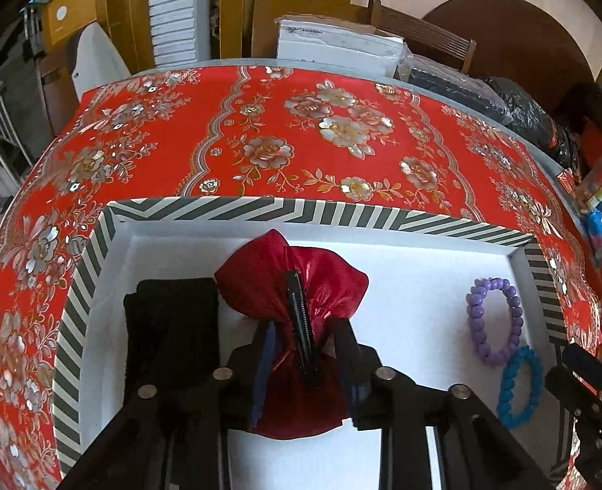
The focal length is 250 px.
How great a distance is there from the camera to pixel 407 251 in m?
0.163

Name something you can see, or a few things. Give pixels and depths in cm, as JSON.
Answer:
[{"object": "striped box", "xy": [305, 214], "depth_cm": 14.0}]

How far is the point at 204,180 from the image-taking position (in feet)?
0.608

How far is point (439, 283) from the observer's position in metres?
0.154

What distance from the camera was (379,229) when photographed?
0.493 feet

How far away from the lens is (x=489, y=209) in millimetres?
215

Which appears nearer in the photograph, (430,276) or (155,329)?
(155,329)

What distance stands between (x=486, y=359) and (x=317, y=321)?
12.6cm

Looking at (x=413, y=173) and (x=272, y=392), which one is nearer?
(x=272, y=392)

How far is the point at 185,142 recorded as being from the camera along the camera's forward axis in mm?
211

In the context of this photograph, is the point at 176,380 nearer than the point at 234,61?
Yes

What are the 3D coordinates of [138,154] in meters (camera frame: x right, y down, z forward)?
(-0.158, -0.091, 0.199)

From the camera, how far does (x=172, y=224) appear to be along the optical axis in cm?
13.9

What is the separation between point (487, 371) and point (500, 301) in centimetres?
6.0

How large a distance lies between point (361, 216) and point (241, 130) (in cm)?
15.8

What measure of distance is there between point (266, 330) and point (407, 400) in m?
0.065

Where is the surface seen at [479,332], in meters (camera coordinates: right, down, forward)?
(0.123, 0.058, 0.134)

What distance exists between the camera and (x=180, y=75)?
28.9 centimetres
